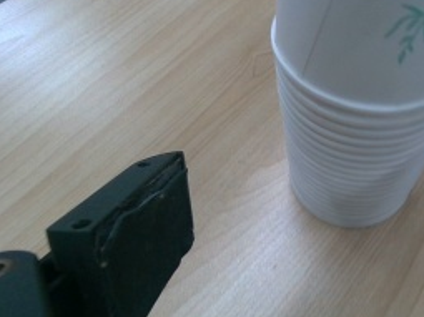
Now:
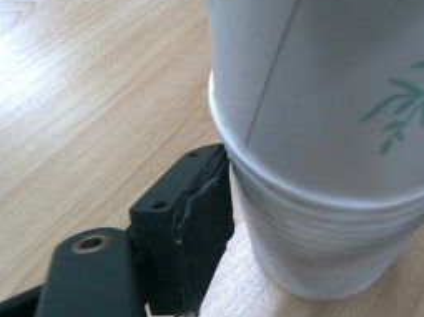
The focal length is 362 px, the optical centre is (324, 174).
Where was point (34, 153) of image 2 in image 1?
[118, 101]
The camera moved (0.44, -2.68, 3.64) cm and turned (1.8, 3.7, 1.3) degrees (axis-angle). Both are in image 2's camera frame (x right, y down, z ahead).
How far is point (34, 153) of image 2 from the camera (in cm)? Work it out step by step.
Match in image 1: (118, 101)
Lens distortion: small
Corrected for the turn = (118, 101) rotated by (-1.8, -3.7, -1.3) degrees = (86, 115)
Disparity in x = 86 - 34 = 52 px
Pixels from centre = 86 - 324 = -238 px
Depth = (focal length · move right - pixels from centre · move ahead) / disparity = (362 · 0.44 - (-238) · 3.64) / 52 = (159.28 - (-866.32)) / 52 = 1025.6 / 52 = 19.7 cm
